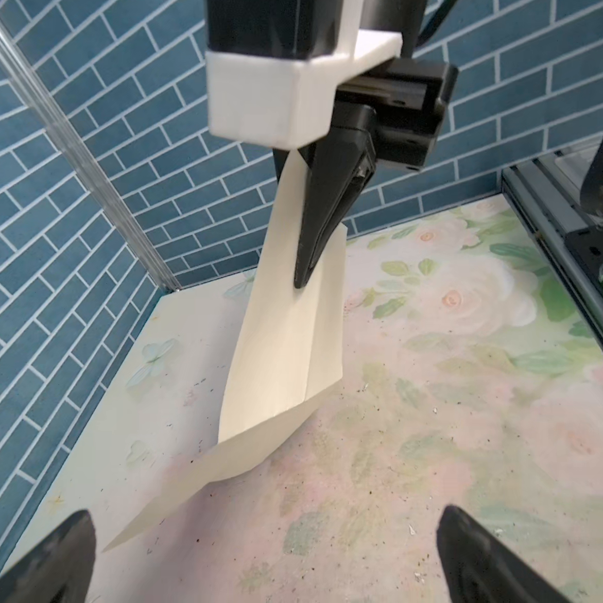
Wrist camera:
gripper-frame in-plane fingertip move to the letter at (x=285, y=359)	1.6 centimeters to the right, 2.7 centimeters down
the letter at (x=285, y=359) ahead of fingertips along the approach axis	11.9 centimeters
